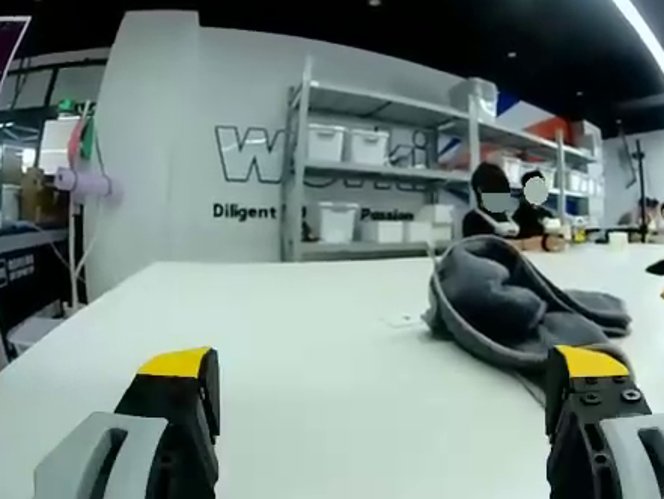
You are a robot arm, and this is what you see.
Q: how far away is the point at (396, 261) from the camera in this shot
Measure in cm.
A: 104.1 cm, roughly.
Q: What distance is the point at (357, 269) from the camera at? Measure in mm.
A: Depth: 888 mm.
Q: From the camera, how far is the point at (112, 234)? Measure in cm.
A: 201.2 cm, roughly.
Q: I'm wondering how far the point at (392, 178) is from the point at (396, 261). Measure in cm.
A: I'd say 198.1 cm.
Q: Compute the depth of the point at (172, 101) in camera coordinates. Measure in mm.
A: Approximately 2107 mm.
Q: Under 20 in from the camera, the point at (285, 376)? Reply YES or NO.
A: YES
